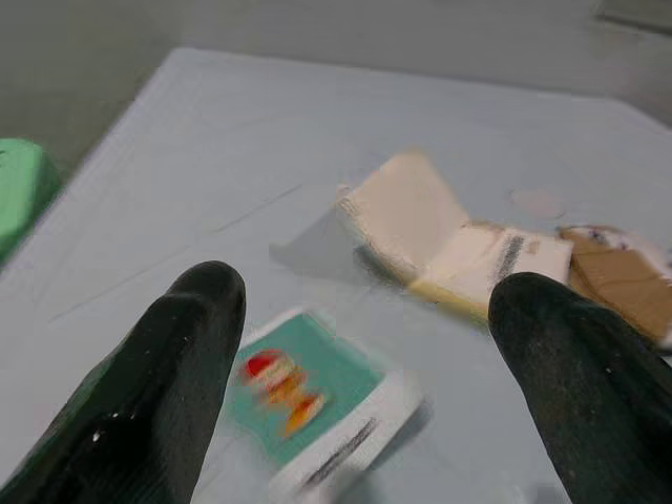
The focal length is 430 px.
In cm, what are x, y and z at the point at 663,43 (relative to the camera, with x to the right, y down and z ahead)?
(68.1, -42.9, 87.3)

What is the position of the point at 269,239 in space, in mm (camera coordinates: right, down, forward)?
(-45, -8, 294)

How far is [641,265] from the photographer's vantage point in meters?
0.318

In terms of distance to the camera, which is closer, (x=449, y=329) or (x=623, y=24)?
(x=449, y=329)

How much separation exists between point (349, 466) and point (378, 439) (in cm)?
1.8

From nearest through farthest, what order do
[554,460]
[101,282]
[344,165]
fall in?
[554,460]
[101,282]
[344,165]

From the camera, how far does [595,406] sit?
0.066 meters

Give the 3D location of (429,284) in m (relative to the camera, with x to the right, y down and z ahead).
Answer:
(0.059, 0.021, 0.265)

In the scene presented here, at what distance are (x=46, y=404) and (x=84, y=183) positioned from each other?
186 millimetres

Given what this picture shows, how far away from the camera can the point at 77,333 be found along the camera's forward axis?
0.211 m

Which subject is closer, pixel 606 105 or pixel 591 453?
pixel 591 453

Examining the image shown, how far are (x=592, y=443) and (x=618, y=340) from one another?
1.7 centimetres

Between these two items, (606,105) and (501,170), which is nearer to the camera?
(501,170)

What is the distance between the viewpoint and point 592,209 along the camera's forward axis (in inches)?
16.54

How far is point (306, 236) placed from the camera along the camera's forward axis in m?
0.303

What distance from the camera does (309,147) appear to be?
0.426 m

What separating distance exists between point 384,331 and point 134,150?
267mm

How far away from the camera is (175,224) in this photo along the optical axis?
0.292 m

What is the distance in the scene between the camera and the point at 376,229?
0.883 feet

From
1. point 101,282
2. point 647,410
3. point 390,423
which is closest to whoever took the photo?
point 647,410

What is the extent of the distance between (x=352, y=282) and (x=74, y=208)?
19.4 centimetres

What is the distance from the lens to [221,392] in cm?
8.9
